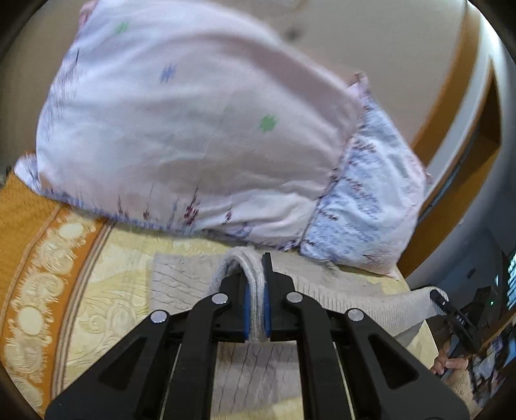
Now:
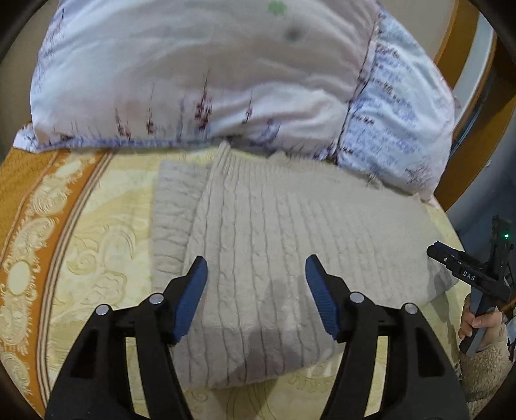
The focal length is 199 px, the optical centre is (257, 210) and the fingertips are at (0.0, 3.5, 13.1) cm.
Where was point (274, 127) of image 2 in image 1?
[248, 228]
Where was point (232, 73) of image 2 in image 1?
[220, 181]
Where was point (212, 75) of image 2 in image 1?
[202, 183]
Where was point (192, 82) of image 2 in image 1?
[185, 188]
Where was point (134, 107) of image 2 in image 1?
[135, 199]
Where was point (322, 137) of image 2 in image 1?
[288, 234]
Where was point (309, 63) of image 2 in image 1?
[287, 171]
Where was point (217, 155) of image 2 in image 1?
[199, 248]
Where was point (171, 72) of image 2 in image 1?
[169, 177]
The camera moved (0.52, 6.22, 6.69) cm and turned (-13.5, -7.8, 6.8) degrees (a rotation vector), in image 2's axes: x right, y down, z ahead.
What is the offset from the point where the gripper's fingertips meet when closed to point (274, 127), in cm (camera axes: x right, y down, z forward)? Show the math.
Match in image 1: (248, 228)
Lens distortion: too large to triangulate
Depth ≈ 24.6 cm
Right of the camera ≈ 2.2 cm
Down from the camera ≈ -11.0 cm
From the fingertips = (right, down, depth) - fingertips = (2.2, -11.0, 24.6) - (0.0, 3.5, 13.1) = (2.2, -14.5, 11.5) cm
Is that point where the fingertips would close? no
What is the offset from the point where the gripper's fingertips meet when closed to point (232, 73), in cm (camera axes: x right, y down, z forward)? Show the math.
Match in image 1: (220, 181)
Lens distortion: too large to triangulate
Depth ≈ 18.5 cm
Right of the camera ≈ -2.8 cm
Down from the camera ≈ -15.5 cm
From the fingertips = (right, down, depth) - fingertips = (-2.8, -15.5, 18.5) - (0.0, 3.5, 13.1) = (-2.8, -19.0, 5.4) cm
Is that point where the fingertips would close? no
